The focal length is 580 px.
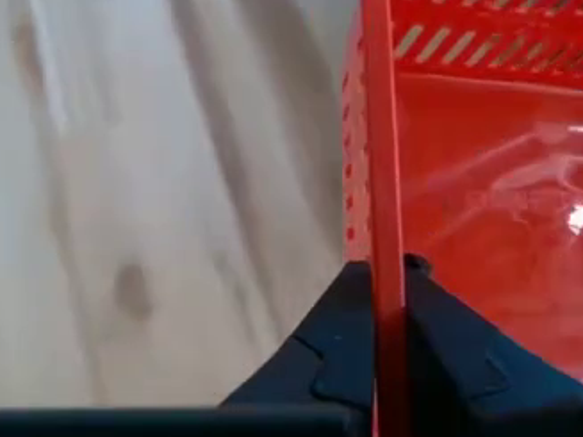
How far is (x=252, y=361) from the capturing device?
0.311 meters

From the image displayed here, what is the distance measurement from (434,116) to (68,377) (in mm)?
227

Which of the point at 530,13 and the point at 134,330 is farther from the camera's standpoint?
the point at 134,330

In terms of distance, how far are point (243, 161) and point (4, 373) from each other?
16.8 cm

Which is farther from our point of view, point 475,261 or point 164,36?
point 164,36

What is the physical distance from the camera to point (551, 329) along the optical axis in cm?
19.0

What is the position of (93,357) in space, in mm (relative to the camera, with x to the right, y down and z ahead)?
(-101, 71, 307)

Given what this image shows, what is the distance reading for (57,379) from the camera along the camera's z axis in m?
0.303

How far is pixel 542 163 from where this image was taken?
19.8 centimetres

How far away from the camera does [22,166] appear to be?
34.2 cm

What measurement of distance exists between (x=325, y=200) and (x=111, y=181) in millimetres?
126

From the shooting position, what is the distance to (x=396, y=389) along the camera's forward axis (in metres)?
0.088

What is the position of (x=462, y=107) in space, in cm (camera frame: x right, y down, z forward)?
(5.9, -3.8, 19.5)

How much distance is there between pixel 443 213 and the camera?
18.8cm

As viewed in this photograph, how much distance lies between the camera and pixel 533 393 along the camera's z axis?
60 millimetres

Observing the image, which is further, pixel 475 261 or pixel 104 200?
pixel 104 200

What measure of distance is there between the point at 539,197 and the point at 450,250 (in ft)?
0.132

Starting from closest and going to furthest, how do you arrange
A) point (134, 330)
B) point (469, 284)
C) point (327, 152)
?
point (469, 284)
point (134, 330)
point (327, 152)

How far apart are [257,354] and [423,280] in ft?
0.750

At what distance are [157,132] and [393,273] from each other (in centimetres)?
28.7

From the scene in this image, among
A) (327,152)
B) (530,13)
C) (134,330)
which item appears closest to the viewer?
(530,13)

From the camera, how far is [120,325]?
0.314 meters

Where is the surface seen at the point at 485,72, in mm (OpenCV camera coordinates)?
(67, -50, 192)
